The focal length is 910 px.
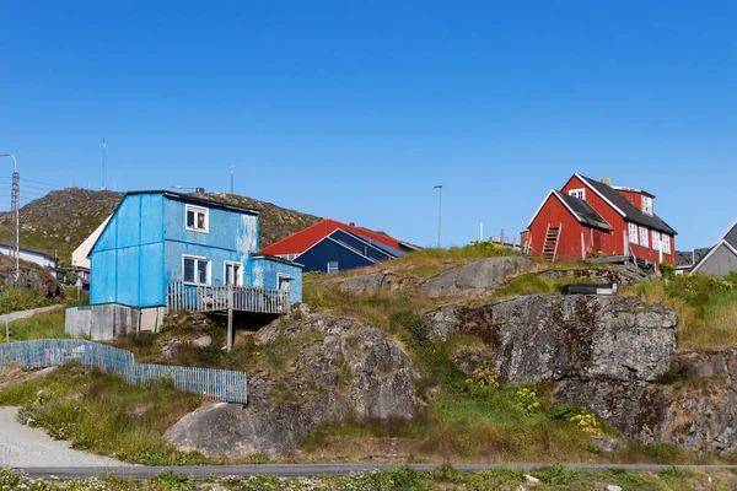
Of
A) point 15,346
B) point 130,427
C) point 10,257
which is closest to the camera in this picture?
point 130,427

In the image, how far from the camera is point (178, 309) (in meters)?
46.0

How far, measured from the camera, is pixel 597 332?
4606 cm

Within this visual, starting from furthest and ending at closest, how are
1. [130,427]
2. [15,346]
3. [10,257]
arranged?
[10,257], [15,346], [130,427]

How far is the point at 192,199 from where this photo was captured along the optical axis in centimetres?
4881

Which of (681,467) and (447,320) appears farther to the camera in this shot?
(447,320)

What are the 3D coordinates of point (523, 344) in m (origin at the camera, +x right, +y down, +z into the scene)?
(8.09, 5.15, 47.19)

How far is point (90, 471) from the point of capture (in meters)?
29.4

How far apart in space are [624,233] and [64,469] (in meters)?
47.3

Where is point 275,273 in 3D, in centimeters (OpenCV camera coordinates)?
(-529, 158, 5172)

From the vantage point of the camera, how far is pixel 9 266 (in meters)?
70.2

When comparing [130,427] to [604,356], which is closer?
[130,427]

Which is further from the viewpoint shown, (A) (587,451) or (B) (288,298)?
(B) (288,298)

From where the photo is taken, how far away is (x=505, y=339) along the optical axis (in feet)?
157

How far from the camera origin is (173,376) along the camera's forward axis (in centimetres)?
3891

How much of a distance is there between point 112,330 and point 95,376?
235 inches

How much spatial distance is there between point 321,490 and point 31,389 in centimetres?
1594

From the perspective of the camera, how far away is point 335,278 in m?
62.8

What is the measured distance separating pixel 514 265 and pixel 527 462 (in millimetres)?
19965

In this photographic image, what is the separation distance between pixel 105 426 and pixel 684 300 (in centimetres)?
3249

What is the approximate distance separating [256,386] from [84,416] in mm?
7762

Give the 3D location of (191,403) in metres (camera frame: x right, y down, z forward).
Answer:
(-7.26, 6.45, 37.03)

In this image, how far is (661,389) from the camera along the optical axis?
143 feet
